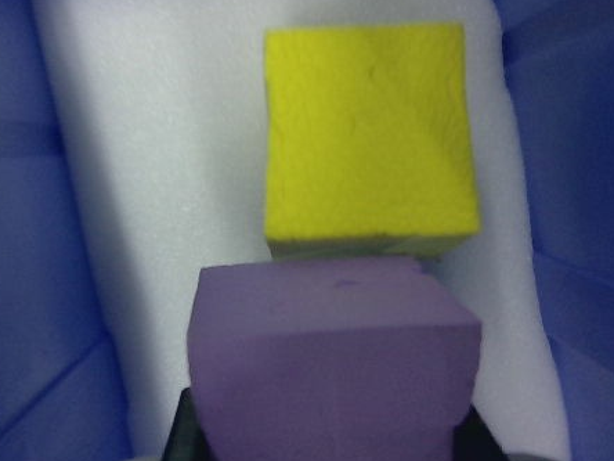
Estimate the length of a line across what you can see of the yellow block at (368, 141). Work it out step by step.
Physical size ≈ 5.8 cm
Edge pixels: (270, 146), (469, 137)
Size in the image = sqrt((469 - 270)^2 + (146 - 137)^2) = 199 px
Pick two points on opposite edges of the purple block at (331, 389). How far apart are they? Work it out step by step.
Physical size ≈ 5.4 cm
Edge pixels: (192, 389), (470, 389)
Size in the image = 470 - 192 = 278 px
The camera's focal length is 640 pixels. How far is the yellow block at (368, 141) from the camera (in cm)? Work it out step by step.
Depth = focal length * physical size / size in the image = 640 * 5.8 / 199 = 18.7 cm
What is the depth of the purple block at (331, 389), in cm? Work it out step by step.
Depth = focal length * physical size / size in the image = 640 * 5.4 / 278 = 12.4 cm
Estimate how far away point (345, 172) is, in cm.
18.8
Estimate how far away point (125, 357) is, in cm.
25.8
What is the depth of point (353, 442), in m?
0.124
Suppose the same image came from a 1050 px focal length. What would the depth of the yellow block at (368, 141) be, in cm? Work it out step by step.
Depth = focal length * physical size / size in the image = 1050 * 5.8 / 199 = 30.6 cm
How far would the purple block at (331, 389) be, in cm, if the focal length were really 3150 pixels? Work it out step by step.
Depth = focal length * physical size / size in the image = 3150 * 5.4 / 278 = 61.2 cm
